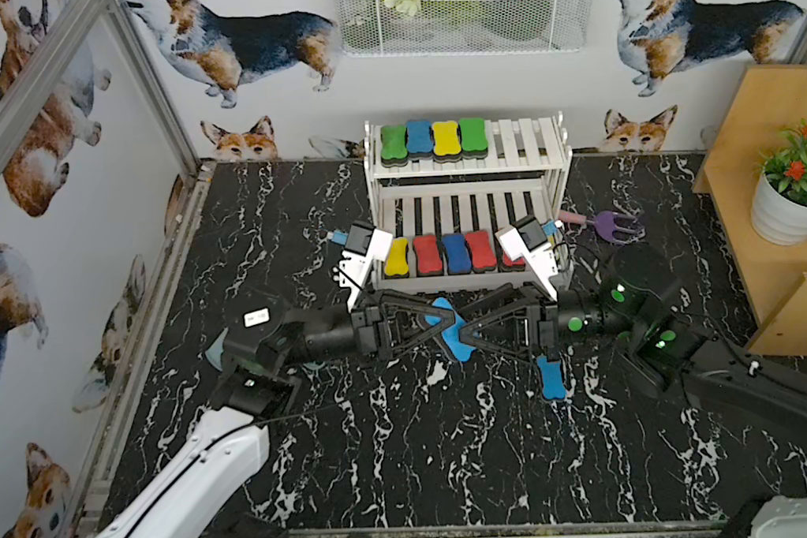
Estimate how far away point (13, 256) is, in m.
0.750
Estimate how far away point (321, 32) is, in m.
1.055
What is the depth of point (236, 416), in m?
0.563
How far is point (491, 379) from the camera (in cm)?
93.3
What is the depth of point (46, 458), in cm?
81.1
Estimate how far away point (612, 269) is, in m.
0.590
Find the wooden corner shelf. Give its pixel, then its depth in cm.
(799, 306), 83.1 cm
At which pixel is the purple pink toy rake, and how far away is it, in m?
(610, 223), 1.131 m
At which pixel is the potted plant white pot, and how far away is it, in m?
(805, 179), 0.902 m
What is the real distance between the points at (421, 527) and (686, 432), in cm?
41.0
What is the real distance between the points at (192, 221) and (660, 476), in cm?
94.6
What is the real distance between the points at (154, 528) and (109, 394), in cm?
61.0
